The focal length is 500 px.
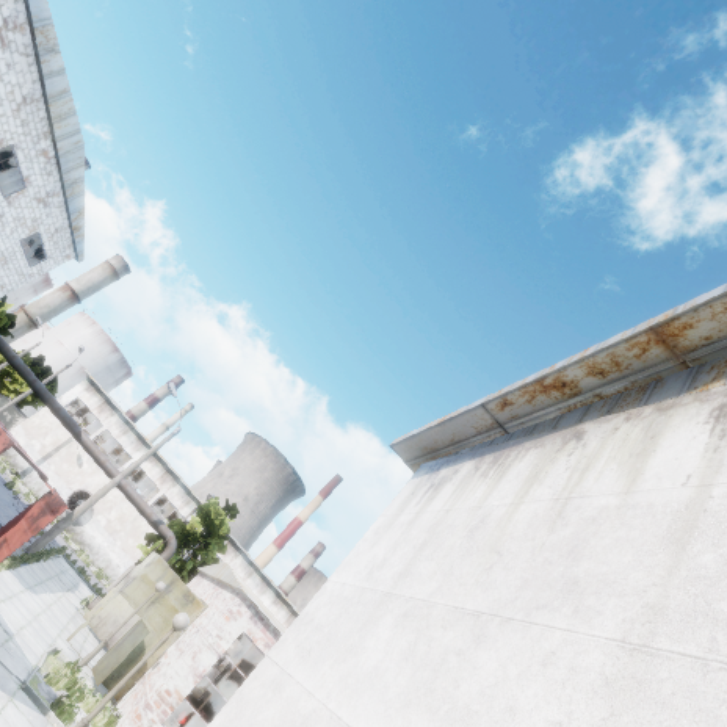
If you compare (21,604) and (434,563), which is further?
(21,604)

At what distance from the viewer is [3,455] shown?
42.5m

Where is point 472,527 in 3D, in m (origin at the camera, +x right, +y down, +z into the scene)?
(1.26, 1.92, 6.14)

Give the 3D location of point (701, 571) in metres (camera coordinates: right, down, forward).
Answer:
(2.14, 1.32, 3.44)

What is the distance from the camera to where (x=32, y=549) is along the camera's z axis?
76.7 feet

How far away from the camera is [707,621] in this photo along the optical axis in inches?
123

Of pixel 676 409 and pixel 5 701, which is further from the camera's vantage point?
pixel 5 701

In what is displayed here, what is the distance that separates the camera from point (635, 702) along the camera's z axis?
3.05 m

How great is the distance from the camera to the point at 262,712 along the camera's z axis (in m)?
6.19

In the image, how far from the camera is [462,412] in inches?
317

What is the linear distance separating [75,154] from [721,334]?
24.6 m

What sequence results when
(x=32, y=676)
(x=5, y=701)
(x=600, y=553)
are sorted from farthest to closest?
(x=32, y=676) > (x=5, y=701) > (x=600, y=553)

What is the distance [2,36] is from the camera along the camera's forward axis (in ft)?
48.5

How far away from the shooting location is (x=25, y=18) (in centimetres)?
1487

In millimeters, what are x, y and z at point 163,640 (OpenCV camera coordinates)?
(-3759, 5123, 9390)

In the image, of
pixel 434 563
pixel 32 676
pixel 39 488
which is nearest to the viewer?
pixel 434 563

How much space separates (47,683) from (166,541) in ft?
53.9

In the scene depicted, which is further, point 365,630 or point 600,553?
point 365,630

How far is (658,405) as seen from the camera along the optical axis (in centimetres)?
538

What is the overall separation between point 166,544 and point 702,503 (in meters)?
30.0

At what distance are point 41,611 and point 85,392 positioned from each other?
3328 cm

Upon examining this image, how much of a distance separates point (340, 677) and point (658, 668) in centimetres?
350

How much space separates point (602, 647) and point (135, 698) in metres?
17.6
